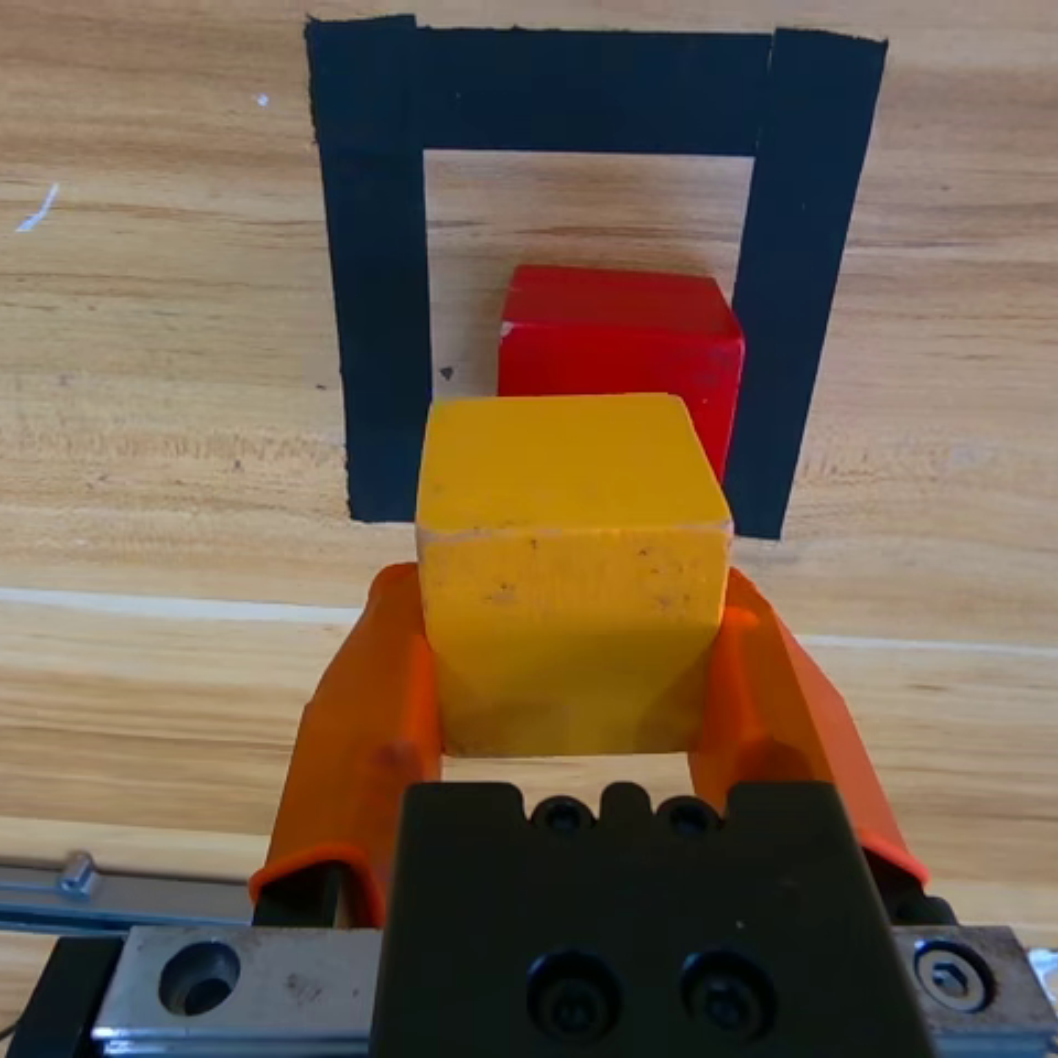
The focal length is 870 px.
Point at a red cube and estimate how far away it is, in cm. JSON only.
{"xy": [620, 366], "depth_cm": 14.2}
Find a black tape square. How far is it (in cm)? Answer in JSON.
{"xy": [378, 289], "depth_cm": 17.8}
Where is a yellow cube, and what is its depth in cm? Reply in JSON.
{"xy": [571, 563], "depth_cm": 10.9}
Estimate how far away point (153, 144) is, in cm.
16.5
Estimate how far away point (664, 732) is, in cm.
12.5
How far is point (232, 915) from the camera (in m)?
0.277
